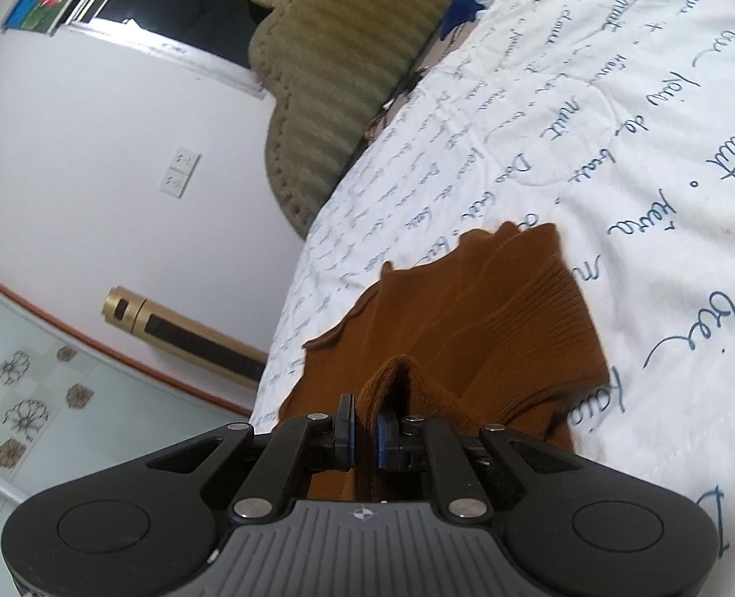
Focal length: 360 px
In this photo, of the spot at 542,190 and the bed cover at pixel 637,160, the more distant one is the spot at 542,190.
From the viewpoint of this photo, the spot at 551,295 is one hundred sixty-five millimetres away.
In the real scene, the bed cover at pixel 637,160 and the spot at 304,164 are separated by one thousand one hundred fifty millimetres, point to point.
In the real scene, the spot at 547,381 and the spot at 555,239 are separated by eighty-nine millimetres, point to point.
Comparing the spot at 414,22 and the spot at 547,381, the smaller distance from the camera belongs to the spot at 547,381.
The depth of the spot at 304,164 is one thousand one hundred seventy-five millimetres.
